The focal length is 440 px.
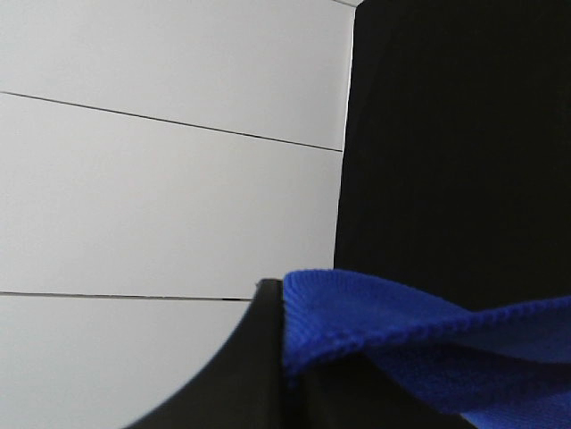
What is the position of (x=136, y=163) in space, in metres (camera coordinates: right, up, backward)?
(-0.235, 0.051, -0.704)

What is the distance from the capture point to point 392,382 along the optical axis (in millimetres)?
71

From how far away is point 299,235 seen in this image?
0.795 metres

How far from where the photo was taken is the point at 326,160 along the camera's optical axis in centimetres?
82.1

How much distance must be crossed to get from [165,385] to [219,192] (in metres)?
0.316

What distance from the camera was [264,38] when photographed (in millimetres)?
790

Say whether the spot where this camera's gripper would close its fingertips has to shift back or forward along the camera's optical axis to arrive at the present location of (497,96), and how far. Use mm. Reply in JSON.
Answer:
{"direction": "forward", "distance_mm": 400}

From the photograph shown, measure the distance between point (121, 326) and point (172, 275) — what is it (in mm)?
105

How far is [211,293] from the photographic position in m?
0.735

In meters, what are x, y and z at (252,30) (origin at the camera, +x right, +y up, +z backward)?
(-0.055, 0.290, -0.783)

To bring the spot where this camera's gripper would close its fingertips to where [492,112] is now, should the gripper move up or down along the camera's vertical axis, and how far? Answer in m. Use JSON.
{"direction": "up", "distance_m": 0.130}

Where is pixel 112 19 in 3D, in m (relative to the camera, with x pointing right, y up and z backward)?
(-0.270, 0.278, -0.703)

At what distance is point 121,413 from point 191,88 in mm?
522

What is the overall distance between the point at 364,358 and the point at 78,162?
2.245 feet

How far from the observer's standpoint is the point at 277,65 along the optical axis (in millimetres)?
796

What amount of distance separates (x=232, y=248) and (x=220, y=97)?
0.846 ft

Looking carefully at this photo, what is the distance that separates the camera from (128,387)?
26.75 inches

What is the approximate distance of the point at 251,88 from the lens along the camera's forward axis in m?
0.777

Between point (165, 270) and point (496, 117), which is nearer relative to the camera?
point (496, 117)

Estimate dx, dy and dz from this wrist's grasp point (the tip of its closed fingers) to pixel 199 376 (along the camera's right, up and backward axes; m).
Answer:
(-0.014, 0.002, 0.048)

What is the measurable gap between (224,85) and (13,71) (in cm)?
31.3

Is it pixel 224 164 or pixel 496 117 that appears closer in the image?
pixel 496 117

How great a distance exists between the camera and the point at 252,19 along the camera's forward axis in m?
0.783

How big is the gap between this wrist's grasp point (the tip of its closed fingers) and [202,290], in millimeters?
637
